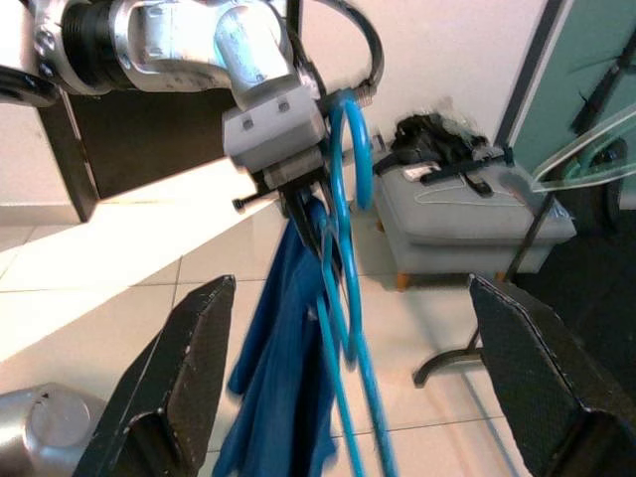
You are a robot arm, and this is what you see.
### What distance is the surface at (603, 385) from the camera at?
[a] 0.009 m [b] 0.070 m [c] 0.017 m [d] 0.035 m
b

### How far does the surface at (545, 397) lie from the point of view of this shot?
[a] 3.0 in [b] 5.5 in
a

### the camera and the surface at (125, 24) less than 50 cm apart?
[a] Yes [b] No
a

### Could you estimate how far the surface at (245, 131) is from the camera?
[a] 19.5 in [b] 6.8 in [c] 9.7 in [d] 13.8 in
c

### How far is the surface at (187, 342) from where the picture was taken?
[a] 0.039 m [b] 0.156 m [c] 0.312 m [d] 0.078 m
d

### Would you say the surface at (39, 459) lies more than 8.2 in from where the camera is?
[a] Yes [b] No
a

